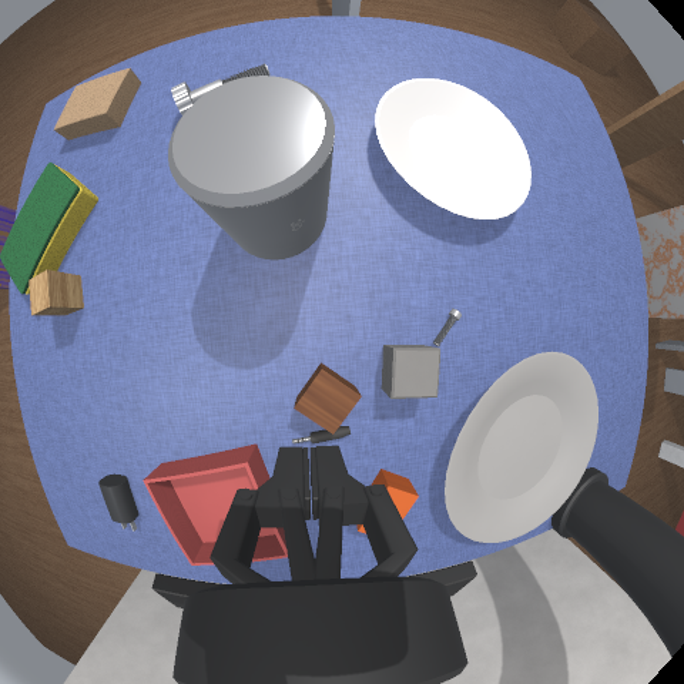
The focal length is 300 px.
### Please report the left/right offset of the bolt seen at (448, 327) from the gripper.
right by 10.6 cm

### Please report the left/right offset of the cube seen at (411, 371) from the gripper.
right by 6.7 cm

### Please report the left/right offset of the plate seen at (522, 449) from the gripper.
right by 19.6 cm

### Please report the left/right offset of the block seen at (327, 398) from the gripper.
right by 1.3 cm

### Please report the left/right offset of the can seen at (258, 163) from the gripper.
left by 1.8 cm

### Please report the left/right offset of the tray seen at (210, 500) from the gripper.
left by 8.3 cm

